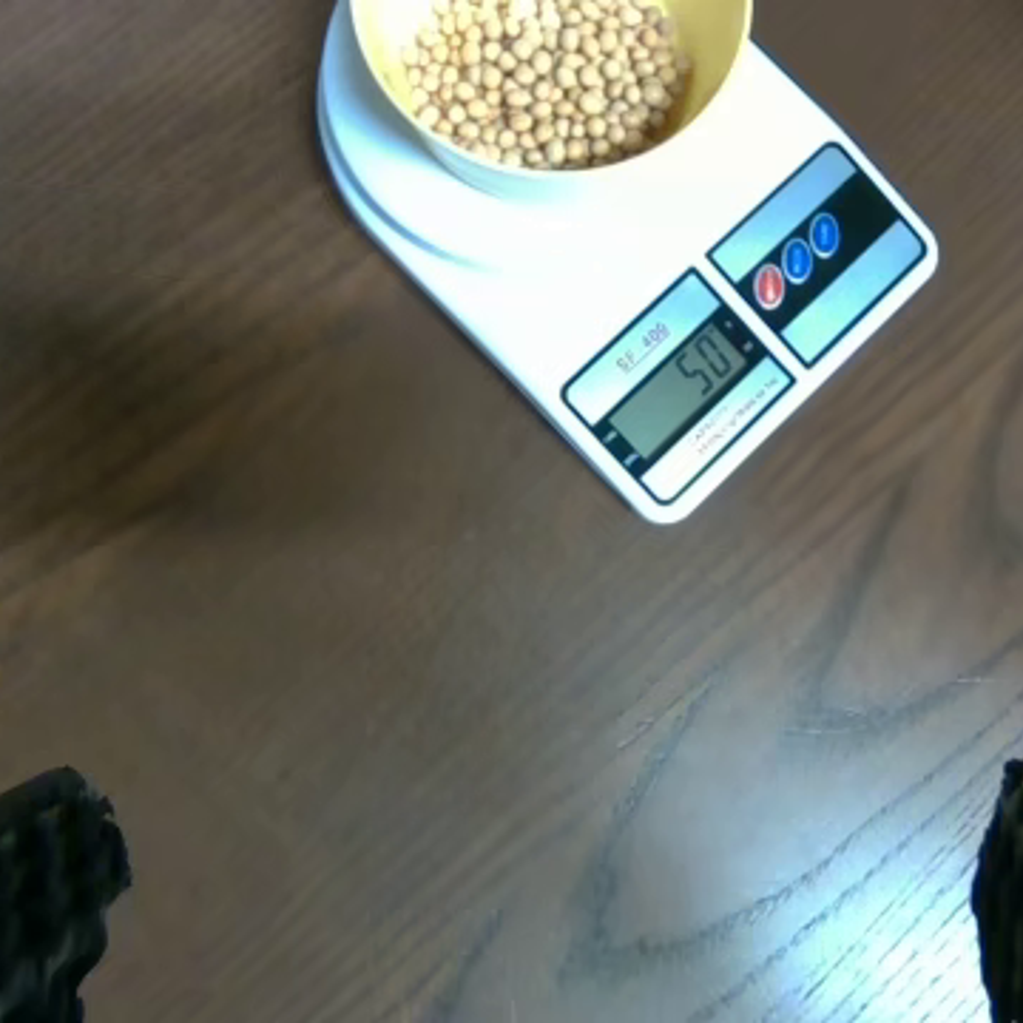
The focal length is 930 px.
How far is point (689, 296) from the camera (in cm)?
32.8
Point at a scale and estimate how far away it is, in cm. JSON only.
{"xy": [672, 302], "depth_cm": 32.7}
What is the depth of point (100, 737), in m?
0.318
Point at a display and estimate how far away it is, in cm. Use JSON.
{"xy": [703, 367], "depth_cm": 32.7}
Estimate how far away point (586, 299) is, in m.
0.323
